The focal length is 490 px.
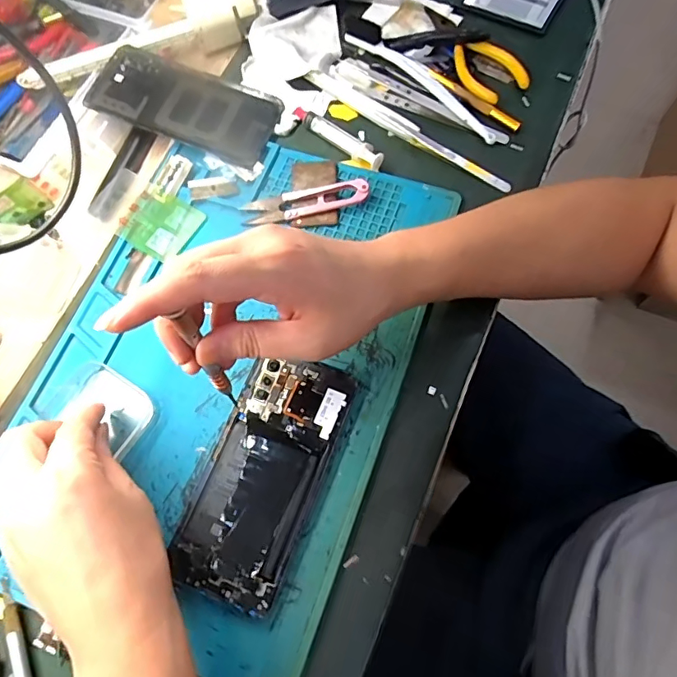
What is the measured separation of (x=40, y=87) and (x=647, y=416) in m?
1.376

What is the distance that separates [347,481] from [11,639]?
225mm

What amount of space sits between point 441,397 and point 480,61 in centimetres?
31.0

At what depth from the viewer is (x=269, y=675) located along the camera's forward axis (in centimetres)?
28.9

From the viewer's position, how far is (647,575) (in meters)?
0.338

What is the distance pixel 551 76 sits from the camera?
425 millimetres

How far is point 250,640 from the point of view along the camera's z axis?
29.5 centimetres

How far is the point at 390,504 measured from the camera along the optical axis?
1.041ft

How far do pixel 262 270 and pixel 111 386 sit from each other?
7.55 inches

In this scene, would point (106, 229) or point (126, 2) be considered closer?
point (106, 229)

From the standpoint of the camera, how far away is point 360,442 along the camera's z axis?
0.330 metres

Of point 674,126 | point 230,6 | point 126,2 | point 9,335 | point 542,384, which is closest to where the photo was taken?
point 9,335

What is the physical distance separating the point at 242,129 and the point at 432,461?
316mm

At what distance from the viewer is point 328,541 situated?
31.1 centimetres

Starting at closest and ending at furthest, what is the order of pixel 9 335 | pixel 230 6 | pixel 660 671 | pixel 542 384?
pixel 660 671 < pixel 9 335 < pixel 230 6 < pixel 542 384

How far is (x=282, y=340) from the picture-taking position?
25.8cm

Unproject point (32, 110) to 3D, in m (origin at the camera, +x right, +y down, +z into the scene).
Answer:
(-0.285, -0.212, 0.454)

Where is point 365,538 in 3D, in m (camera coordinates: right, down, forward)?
(0.017, 0.128, 0.313)

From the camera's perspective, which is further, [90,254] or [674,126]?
[674,126]

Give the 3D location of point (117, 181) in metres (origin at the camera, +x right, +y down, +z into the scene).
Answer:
(-0.183, -0.131, 0.406)

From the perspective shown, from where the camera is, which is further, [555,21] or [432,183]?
[555,21]

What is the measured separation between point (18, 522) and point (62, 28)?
0.462 meters

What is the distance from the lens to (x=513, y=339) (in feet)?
2.054
